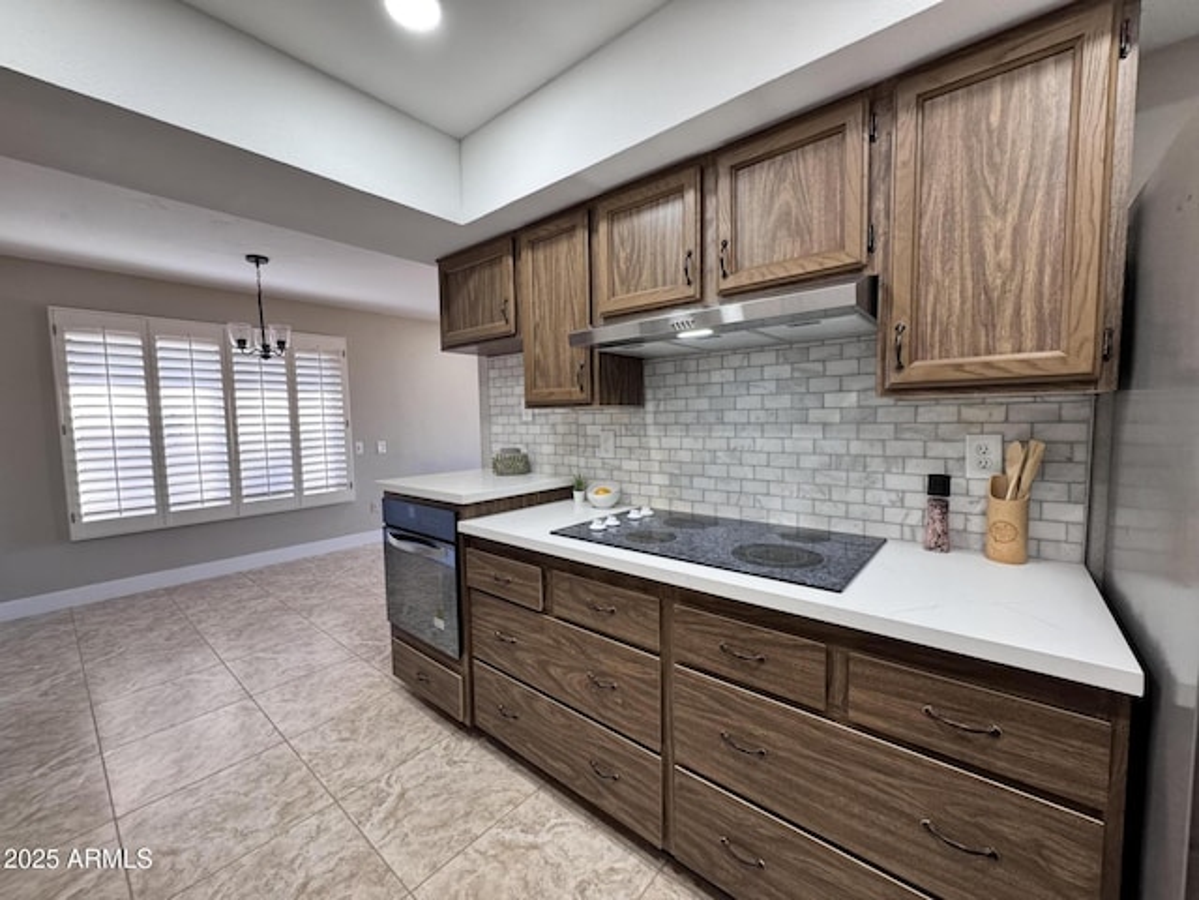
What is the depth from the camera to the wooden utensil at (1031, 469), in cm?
131.8
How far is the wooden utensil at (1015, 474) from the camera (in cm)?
134.4
